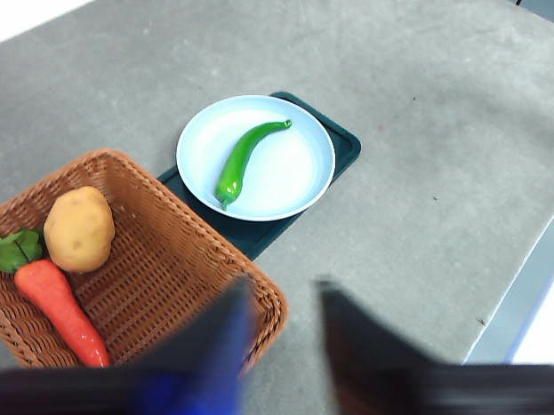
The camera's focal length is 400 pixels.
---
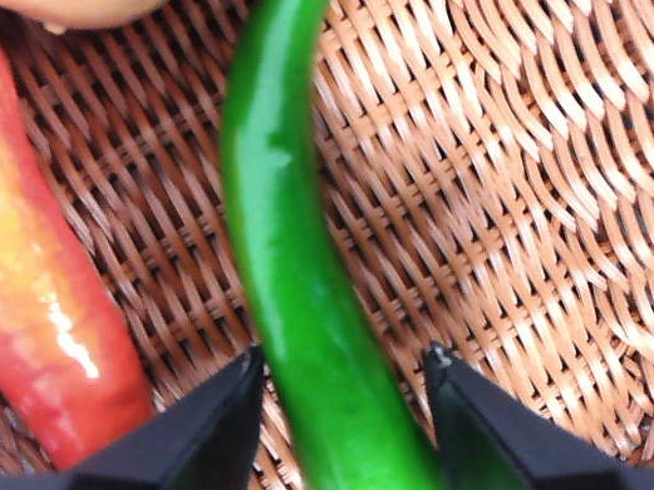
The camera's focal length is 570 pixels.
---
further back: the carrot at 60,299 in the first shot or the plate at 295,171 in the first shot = plate
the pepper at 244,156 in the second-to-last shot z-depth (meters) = 0.519
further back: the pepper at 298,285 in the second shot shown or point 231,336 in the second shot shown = point 231,336 in the second shot shown
